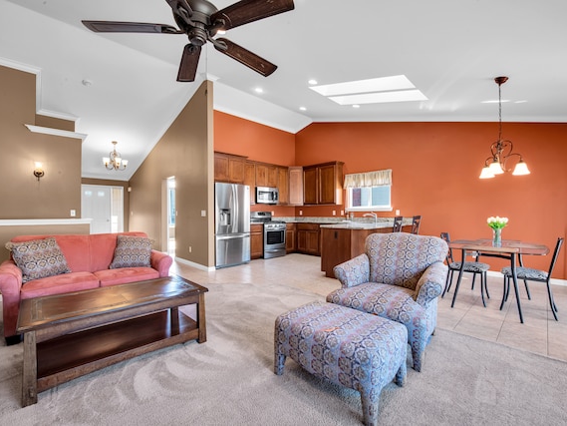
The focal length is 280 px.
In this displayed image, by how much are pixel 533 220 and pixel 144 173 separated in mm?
9087

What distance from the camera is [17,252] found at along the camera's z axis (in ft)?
9.51

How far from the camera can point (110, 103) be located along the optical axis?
5757mm

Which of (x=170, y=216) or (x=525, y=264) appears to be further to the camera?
(x=170, y=216)

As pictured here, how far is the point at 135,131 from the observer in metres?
6.96

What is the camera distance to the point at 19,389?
184 centimetres

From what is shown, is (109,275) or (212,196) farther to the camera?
(212,196)

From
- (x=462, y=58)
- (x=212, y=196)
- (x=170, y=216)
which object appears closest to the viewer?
(x=462, y=58)

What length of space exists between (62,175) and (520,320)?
6.98 metres

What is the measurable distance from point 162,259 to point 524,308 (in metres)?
4.43

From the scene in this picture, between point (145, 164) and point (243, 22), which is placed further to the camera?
point (145, 164)

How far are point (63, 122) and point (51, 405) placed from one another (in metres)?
5.92

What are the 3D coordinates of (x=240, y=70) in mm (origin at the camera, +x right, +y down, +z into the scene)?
(-716, -2365, 4606)

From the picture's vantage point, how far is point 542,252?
299 cm

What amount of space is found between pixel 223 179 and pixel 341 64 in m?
3.30

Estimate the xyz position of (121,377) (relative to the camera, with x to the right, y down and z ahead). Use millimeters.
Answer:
(-1164, 1176, 1978)

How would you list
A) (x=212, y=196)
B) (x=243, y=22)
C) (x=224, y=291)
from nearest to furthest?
(x=243, y=22)
(x=224, y=291)
(x=212, y=196)

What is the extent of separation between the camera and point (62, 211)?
16.3 feet

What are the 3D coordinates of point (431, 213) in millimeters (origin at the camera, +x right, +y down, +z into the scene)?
(2924, -1, 5518)

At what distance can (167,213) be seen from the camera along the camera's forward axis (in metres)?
7.44

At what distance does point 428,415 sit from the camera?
1.61 meters

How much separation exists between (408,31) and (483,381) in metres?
3.09

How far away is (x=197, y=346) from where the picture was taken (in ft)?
7.91
